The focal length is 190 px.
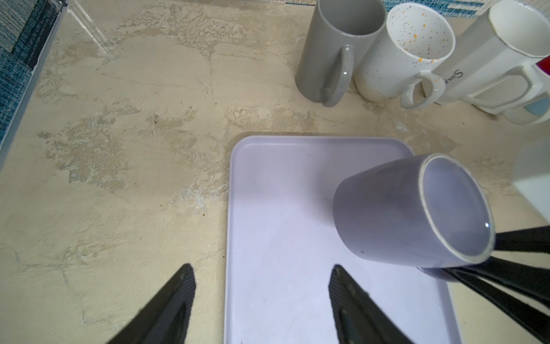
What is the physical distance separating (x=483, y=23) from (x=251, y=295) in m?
0.41

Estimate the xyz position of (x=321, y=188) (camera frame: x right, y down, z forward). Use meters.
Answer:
(0.080, 0.029, 0.269)

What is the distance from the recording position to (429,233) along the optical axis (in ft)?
0.42

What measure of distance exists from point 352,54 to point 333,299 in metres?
0.22

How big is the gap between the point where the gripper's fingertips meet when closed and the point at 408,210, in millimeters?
115

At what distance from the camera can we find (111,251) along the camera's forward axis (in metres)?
0.23

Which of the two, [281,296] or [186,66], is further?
[186,66]

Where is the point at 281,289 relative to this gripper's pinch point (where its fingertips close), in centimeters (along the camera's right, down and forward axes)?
(2.1, 8.7, 13.6)

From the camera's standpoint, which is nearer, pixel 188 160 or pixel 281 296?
pixel 281 296

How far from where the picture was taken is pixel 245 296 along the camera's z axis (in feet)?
0.74

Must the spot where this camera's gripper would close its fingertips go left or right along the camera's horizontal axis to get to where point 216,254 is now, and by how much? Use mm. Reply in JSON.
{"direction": "left", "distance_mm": 57}

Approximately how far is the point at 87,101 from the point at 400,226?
1.355ft

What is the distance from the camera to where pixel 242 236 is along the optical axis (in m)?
0.24

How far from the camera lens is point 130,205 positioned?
0.817ft

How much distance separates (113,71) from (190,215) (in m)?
0.25

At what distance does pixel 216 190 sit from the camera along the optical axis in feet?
0.86

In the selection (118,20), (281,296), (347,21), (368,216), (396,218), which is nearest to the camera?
(396,218)

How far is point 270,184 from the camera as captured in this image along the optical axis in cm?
26.5

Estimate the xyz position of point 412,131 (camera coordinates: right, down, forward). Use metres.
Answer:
(0.240, -0.053, 0.310)

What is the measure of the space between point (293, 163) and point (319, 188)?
0.05 m

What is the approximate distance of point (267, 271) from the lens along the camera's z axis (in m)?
0.23

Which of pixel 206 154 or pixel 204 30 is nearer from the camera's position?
pixel 206 154

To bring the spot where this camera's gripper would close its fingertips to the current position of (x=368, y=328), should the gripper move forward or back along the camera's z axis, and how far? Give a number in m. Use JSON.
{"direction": "back", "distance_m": 0.034}

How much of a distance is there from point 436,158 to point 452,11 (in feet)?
1.59

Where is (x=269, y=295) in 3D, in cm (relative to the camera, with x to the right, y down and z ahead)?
(0.7, 14.3, 22.7)

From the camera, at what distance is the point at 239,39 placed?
0.34 m

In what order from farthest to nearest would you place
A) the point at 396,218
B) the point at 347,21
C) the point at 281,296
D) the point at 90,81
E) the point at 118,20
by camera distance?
the point at 118,20 → the point at 90,81 → the point at 347,21 → the point at 281,296 → the point at 396,218
